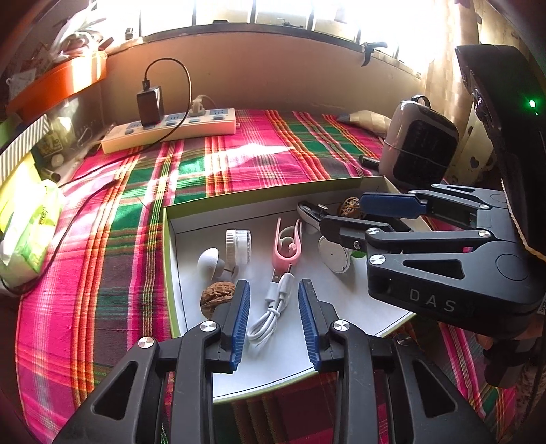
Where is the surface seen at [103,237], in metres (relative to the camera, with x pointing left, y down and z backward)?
(0.175, 0.005, -0.166)

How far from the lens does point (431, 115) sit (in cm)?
18.4

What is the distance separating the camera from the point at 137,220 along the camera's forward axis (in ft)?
0.61

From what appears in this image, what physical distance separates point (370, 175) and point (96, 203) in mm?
378

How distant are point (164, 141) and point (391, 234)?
349mm

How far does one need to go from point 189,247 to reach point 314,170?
0.618 feet

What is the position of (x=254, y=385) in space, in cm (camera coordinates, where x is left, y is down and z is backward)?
(1.2, 9.9, -11.0)

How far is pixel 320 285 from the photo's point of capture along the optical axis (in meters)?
0.16

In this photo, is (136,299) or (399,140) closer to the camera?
(136,299)

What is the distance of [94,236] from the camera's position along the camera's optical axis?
16.4 cm

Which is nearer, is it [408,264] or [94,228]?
[408,264]

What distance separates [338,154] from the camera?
312 millimetres

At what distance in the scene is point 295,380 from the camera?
0.09 m

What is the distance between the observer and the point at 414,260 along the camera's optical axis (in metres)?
0.07

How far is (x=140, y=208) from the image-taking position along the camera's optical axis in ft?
0.64

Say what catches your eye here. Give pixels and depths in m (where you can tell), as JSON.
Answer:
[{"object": "coiled white cable", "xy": [273, 310]}, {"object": "plaid cloth", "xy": [238, 160], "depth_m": 0.265}, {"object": "white power strip", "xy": [199, 128], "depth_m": 0.298}, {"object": "pink clip", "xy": [287, 244], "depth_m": 0.171}]

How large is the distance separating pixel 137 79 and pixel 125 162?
0.28 m

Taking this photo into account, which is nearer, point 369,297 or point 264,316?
point 264,316
